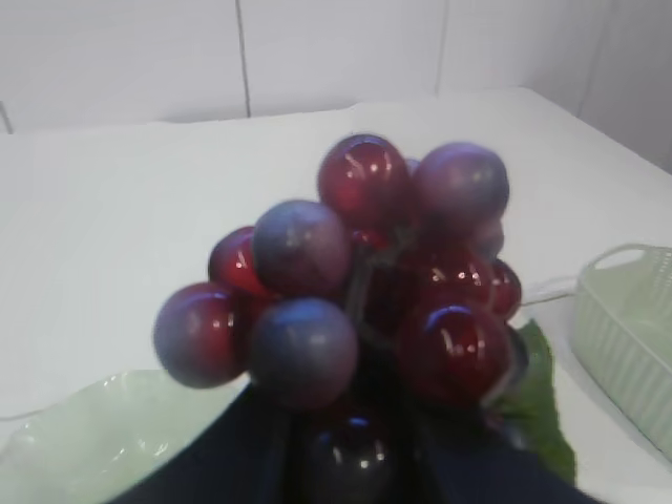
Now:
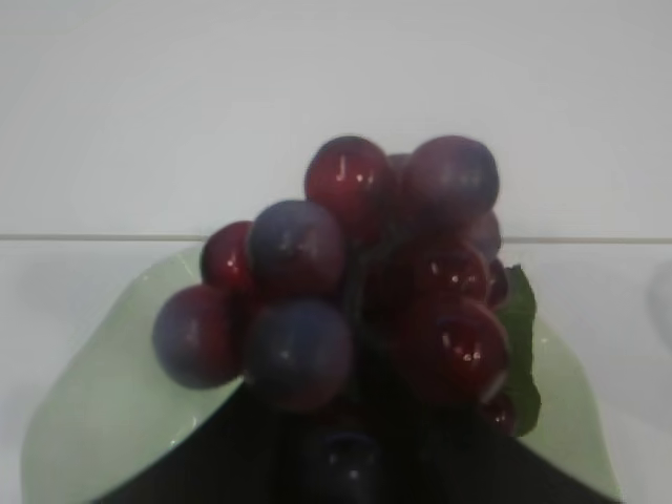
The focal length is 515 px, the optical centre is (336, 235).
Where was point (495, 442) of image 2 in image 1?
on the gripper
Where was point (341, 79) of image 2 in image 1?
[166, 267]
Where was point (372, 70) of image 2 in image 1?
[188, 258]
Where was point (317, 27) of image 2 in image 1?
[148, 234]
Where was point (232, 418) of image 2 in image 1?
on the gripper
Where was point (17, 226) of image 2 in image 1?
out of view
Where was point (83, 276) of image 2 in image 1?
out of view
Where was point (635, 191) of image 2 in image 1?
hidden
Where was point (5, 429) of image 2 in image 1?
out of view
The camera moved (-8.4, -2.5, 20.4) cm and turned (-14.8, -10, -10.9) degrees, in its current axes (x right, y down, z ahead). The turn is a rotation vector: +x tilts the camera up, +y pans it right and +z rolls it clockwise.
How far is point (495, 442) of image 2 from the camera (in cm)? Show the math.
Same point in image 1: it moves with the camera, so can't triangulate
Depth by eye ~ 7.6 cm
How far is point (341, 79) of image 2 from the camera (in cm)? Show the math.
Same point in image 1: (166, 267)
Lens distortion: small
Without the rotation = (166, 267) rotated by (14.8, 10, 10.9) degrees = (268, 110)
Disparity in x = 268 - 341 = -73 px
Pixels from centre = 268 - 336 = -68 px
Depth = (focal length * move right - pixels from centre * move ahead) / disparity = (515 * (-8.4) - (-68) * 20.4) / (-73) = (-4326 - (-1387.2)) / (-73) = -2938.8 / (-73) = 40.3 cm
